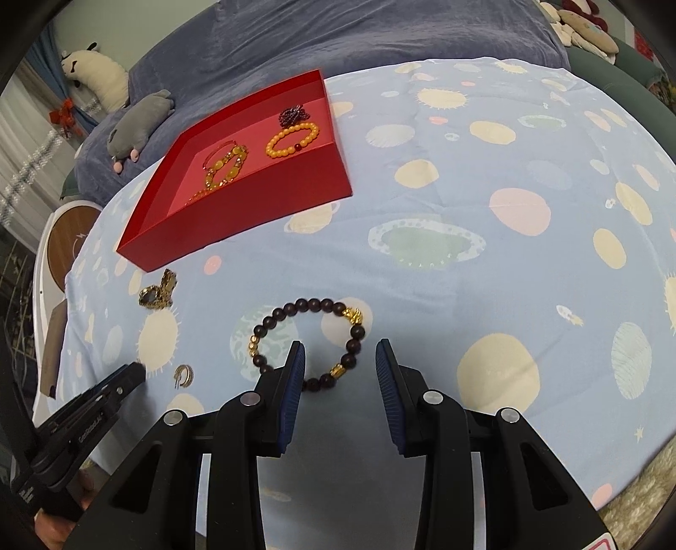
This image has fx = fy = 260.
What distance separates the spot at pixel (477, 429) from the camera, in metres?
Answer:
0.066m
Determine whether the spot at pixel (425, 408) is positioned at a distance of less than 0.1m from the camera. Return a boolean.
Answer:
True
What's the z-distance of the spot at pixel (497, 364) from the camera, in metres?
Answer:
0.111m
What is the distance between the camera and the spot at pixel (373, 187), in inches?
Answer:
7.5in
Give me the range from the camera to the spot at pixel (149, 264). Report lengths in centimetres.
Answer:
22.3cm
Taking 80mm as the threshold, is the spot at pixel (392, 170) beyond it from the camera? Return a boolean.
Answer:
True
